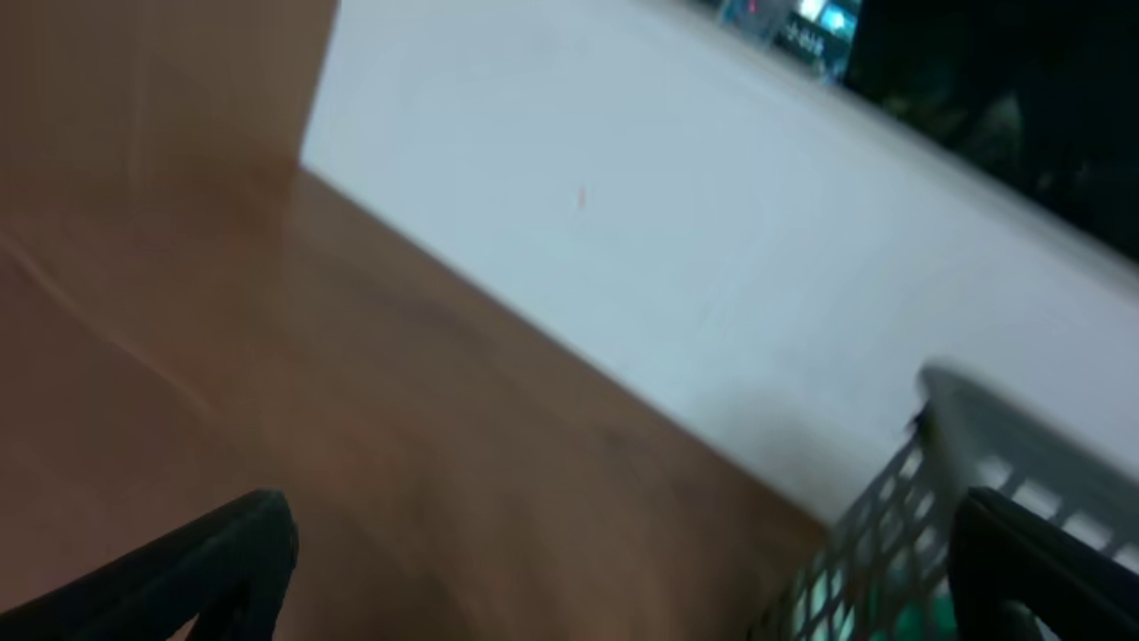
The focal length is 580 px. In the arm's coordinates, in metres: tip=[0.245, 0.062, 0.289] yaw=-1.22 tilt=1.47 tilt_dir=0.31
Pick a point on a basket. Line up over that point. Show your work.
Basket: at (867, 593)
Where the gripper would land: below the image
Gap right in the image: about 0.229 m
Gap up in the image: about 0.116 m
Image right, in the arm's axes = (cos(yaw), sin(yaw)) = (cos(-1.22), sin(-1.22)) = (0.344, -0.939)
Image up, in the arm's axes = (-sin(yaw), cos(yaw)) = (0.939, 0.344)
Move = gap right * image right + gap up * image up = 0.229 * (0.344, -0.939) + 0.116 * (0.939, 0.344) = (0.188, -0.175) m
Target = tip + move = (0.245, 0.062) + (0.188, -0.175) = (0.433, -0.113) m
Distance to move = sqrt(0.188^2 + (-0.175)^2) = 0.257 m
Lined up already (within 0.02 m)? 0.257 >= 0.02, so no
